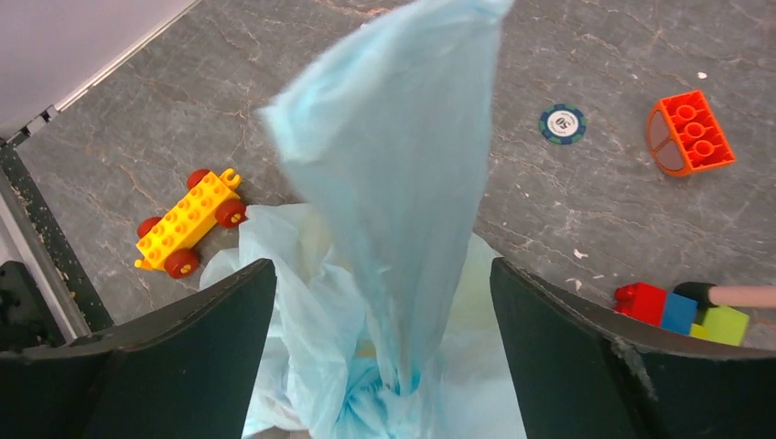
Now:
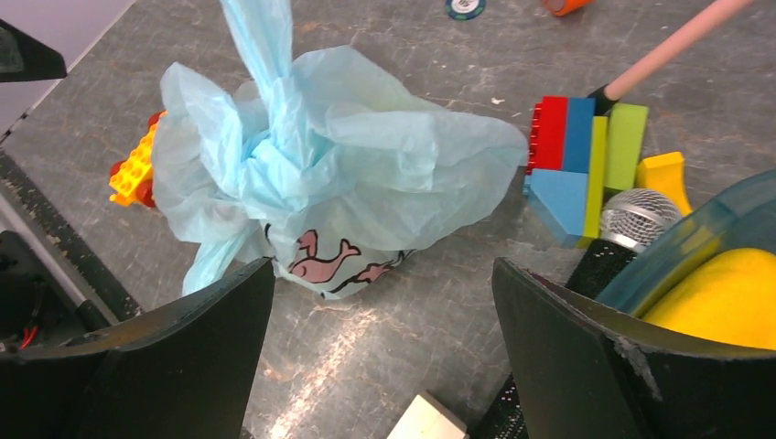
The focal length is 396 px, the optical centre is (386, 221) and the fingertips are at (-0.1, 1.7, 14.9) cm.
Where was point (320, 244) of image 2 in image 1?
out of view
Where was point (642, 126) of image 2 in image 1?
[742, 334]
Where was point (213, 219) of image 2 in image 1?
[273, 410]
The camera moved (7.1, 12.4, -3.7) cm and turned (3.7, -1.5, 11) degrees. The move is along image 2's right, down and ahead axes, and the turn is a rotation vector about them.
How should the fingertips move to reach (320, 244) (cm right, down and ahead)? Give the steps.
Match in image 1: out of view, so can't triangulate
Estimated depth ≈ 23.9 cm
Right of the camera = (x − centre x) × depth / focal length = (320 − 386) × 23.9 / 396 = -4.0 cm
Down from the camera = (y − centre y) × depth / focal length = (244 − 221) × 23.9 / 396 = 1.4 cm
Offset = (right, down, depth) − fingertips = (-4.0, 1.4, 23.9) − (-0.1, 1.7, 14.9) = (-3.9, -0.3, 9.0) cm
If I closed now, would that point be between the fingertips? no
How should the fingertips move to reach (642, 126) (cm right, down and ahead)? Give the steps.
Match in image 1: (742, 334)
Lens distortion: small
Without the rotation = (742, 334) rotated by (-3.7, 1.5, -11) degrees = (785, 291)
Shift in y = 291 − 126 = 165 px
Pixels from centre = 291 − 221 = 70 px
Depth = (focal length × move down − pixels from centre × move ahead) / shift = (396 × 12.4 − 70 × (-3.7)) / 165 = (4910.4 − (-259)) / 165 = 5169.4 / 165 = 31.3 cm
Right of the camera ≈ 20.5 cm
Down from the camera ≈ -7.5 cm
Offset = (right, down, depth) − fingertips = (20.5, -7.5, 31.3) − (-0.1, 1.7, 14.9) = (20.6, -9.2, 16.4) cm
If I closed now, would that point be between the fingertips? no
